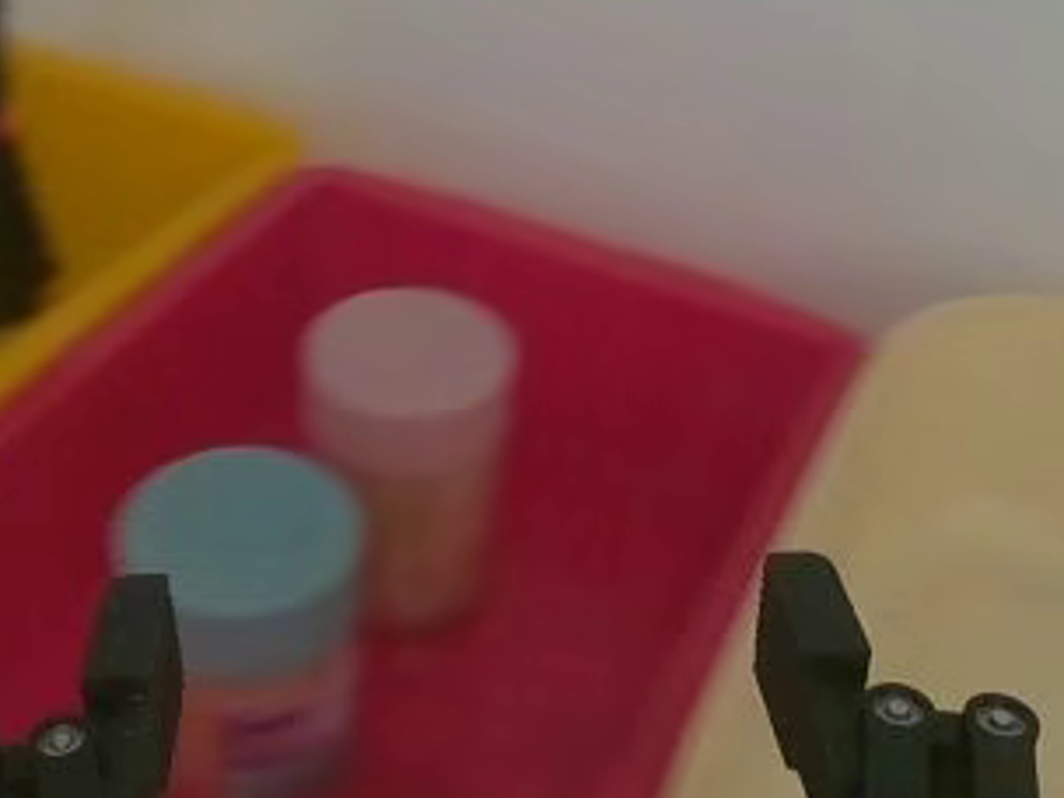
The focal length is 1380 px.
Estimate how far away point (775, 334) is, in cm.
36.7
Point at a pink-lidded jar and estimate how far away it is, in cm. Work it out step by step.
Position in the image: (411, 369)
Edge pixels: (409, 288), (409, 628)
Apparent span = 628 - 288 = 340 px
Actual span ≈ 8.8 cm
Depth = focal length × actual span / apparent span = 1380 × 8.8 / 340 = 35.7 cm
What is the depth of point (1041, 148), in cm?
38.2
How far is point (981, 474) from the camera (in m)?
0.400
